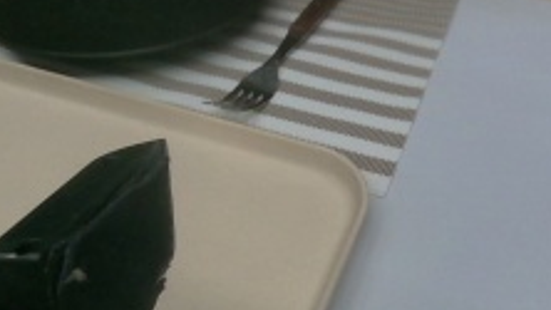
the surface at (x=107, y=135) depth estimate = 30 centimetres.
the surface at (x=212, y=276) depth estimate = 23 centimetres.
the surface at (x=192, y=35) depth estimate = 34 centimetres.
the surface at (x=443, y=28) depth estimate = 37 centimetres.
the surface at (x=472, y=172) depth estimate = 27 centimetres.
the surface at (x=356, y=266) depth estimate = 24 centimetres.
